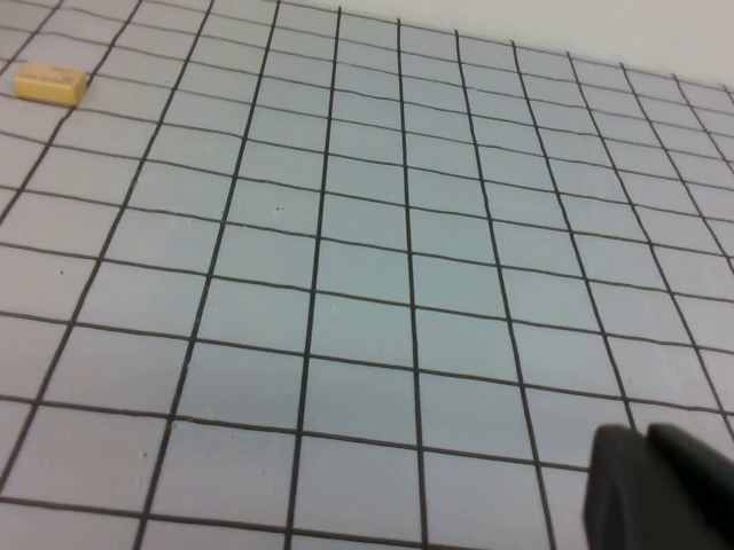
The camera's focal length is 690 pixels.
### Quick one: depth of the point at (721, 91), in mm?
641

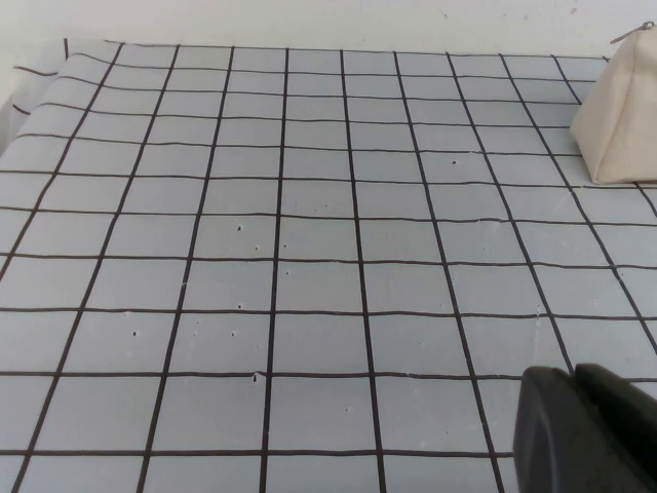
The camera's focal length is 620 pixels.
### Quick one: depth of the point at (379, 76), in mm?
690

